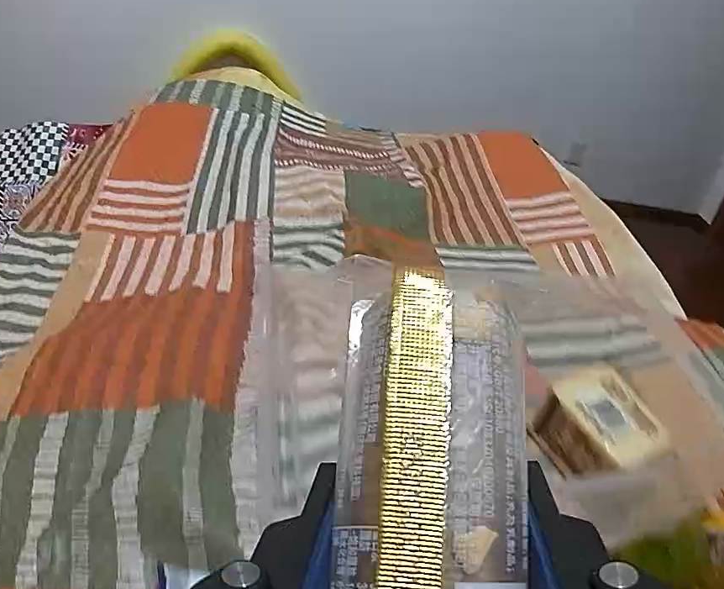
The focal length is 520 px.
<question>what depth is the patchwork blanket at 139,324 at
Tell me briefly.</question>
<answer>Maybe 384 mm.</answer>
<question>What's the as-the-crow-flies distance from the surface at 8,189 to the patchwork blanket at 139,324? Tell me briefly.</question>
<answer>That's roughly 669 mm.</answer>
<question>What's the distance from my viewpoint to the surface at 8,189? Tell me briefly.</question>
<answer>About 784 mm from the camera.</answer>
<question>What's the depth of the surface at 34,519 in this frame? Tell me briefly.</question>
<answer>Around 229 mm.</answer>
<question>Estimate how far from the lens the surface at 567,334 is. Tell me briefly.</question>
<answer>Approximately 383 mm.</answer>
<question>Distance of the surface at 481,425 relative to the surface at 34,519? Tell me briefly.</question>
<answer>Estimated: 270 mm.</answer>
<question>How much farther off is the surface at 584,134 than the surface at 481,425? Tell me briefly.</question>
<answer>1698 mm more distance.</answer>
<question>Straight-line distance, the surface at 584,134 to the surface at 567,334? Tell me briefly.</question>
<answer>Around 1697 mm.</answer>
